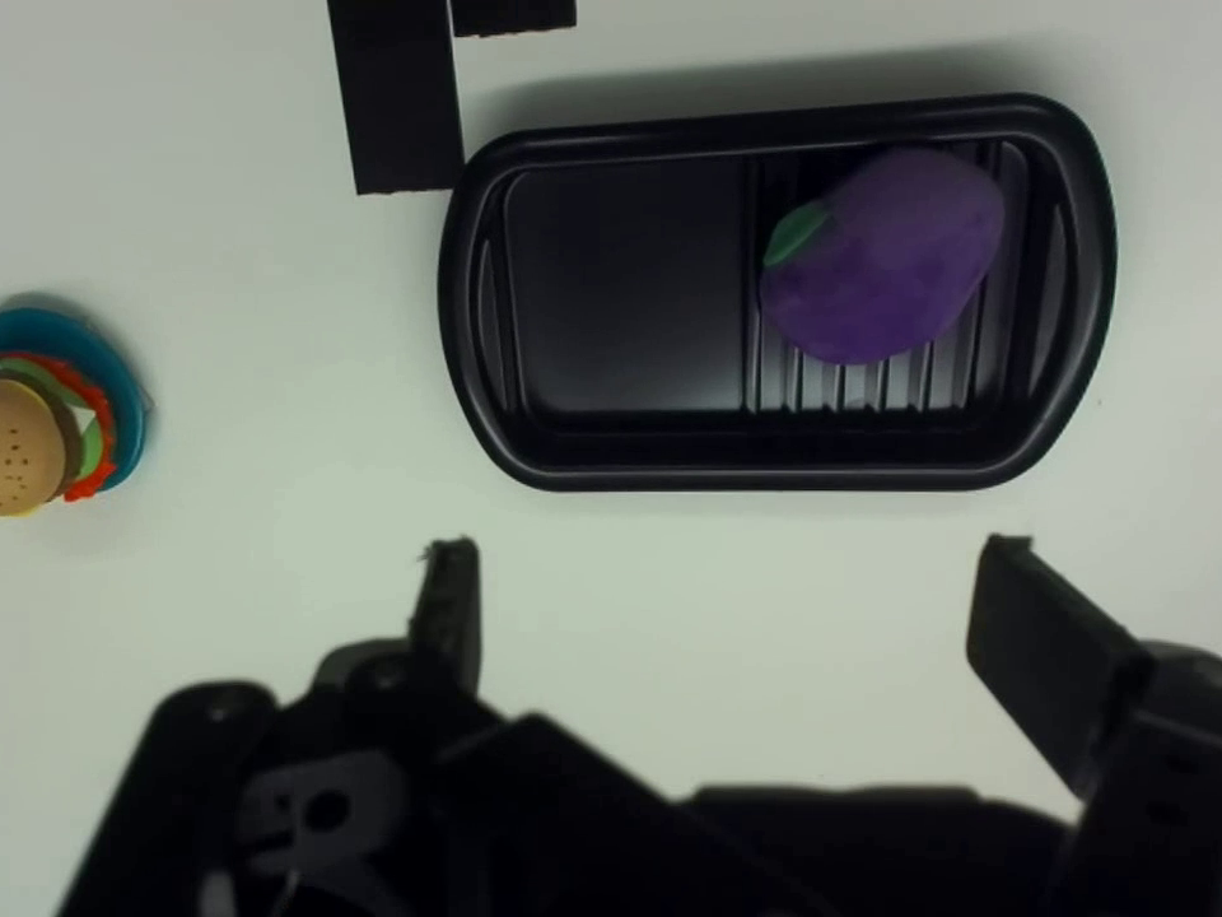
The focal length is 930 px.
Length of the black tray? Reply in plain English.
That's around 0.260 metres.
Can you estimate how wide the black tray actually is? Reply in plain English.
0.155 metres
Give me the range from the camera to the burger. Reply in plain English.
Roughly 0.426 metres.
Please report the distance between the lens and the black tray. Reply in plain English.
Close to 0.418 metres.
